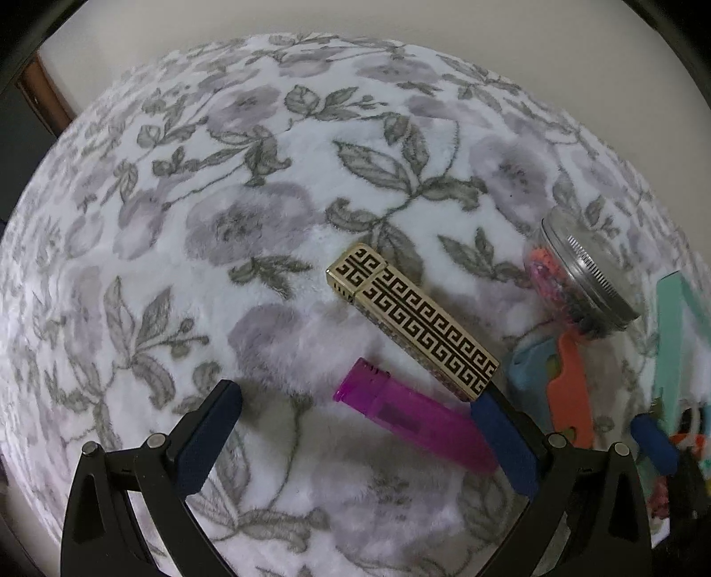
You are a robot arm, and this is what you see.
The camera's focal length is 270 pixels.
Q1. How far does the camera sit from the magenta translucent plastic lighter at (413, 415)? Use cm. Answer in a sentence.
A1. The camera is 10.3 centimeters from the magenta translucent plastic lighter at (413, 415).

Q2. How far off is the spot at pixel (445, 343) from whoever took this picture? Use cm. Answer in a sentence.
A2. The camera is 10.2 centimeters from the spot at pixel (445, 343).

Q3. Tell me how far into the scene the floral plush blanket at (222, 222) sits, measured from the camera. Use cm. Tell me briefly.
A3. Approximately 13.2 centimeters.

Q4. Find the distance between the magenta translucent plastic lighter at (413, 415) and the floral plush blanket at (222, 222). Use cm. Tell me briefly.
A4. Around 13.4 centimeters, point to point.

